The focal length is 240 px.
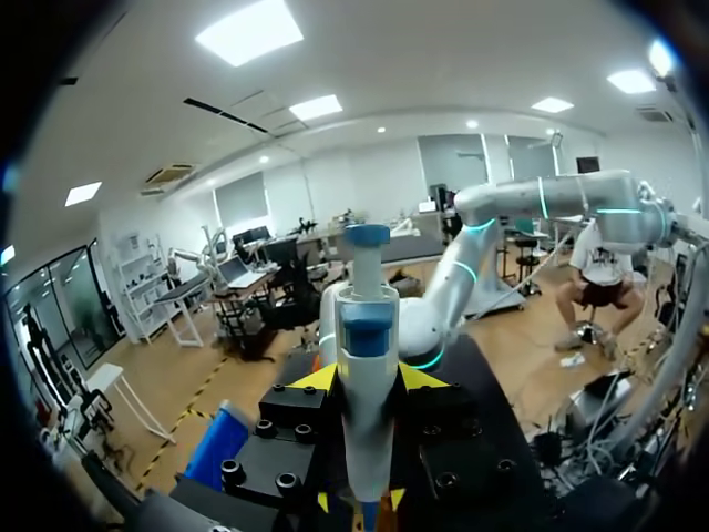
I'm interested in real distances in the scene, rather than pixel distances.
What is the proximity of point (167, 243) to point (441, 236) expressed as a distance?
607.7 cm

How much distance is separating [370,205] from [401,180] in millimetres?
906

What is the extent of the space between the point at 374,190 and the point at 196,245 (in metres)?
4.44

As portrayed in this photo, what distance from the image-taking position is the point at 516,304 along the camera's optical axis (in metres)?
2.03

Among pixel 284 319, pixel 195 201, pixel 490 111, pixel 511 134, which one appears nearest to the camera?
pixel 284 319

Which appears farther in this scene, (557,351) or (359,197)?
(359,197)

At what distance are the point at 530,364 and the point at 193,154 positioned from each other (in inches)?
184.61

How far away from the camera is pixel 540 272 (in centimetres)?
275.3

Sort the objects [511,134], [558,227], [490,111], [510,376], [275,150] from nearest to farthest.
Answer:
[510,376] → [558,227] → [490,111] → [275,150] → [511,134]

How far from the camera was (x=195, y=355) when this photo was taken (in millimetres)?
2261

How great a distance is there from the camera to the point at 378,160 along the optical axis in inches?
185.45

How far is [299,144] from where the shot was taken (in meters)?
3.66

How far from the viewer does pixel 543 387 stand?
1140 mm

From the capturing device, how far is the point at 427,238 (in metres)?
2.33

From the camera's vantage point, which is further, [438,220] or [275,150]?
[438,220]

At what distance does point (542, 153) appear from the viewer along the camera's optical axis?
425.0 cm

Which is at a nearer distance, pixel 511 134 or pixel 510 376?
pixel 510 376

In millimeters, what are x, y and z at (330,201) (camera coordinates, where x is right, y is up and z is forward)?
(-783, 1701, 5035)

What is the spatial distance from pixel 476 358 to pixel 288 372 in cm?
63.9

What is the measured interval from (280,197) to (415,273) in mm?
3689

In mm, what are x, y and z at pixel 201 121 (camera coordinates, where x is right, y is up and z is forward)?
(-1807, 1712, 1669)

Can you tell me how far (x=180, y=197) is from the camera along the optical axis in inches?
157.79

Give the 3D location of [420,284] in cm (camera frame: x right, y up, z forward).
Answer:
(66.9, -8.6, 283.2)
